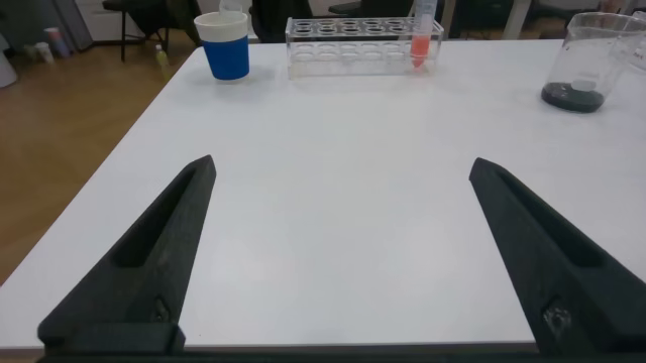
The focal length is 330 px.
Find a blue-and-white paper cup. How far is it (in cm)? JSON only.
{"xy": [220, 26], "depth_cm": 44.6}
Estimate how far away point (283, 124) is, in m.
0.422
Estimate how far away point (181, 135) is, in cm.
40.6
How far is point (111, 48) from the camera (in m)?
2.717
